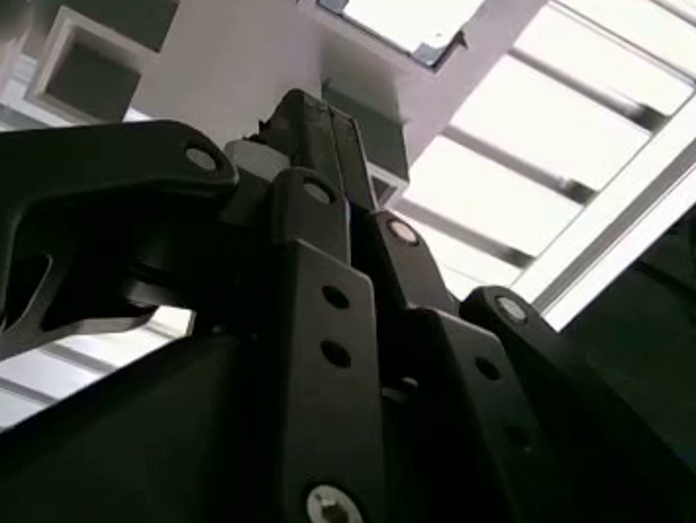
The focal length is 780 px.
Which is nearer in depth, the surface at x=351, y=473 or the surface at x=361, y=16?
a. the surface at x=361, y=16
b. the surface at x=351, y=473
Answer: b
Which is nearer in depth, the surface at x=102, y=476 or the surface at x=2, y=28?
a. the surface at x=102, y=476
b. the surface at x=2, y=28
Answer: a
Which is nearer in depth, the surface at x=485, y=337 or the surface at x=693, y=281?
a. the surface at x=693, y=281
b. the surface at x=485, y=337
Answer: b
